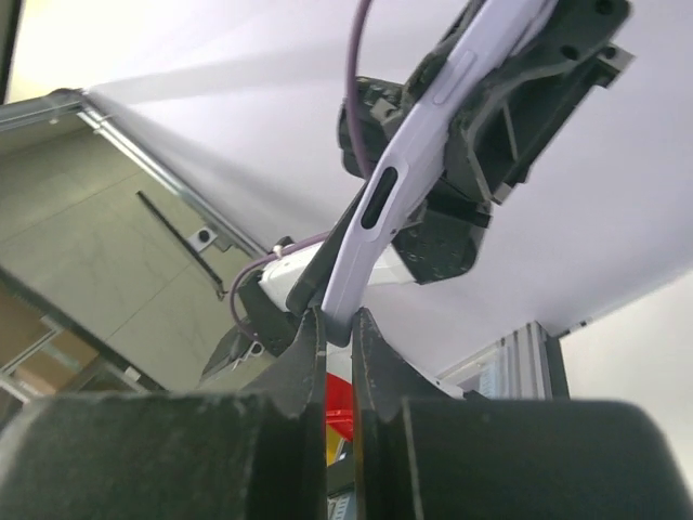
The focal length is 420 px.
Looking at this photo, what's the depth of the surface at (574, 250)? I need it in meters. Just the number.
0.694
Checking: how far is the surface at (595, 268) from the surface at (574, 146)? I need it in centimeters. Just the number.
21.5
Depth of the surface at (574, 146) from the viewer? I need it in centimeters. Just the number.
61.0
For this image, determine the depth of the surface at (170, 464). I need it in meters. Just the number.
0.031
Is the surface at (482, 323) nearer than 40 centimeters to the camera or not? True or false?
False.
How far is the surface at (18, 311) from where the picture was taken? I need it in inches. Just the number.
95.8
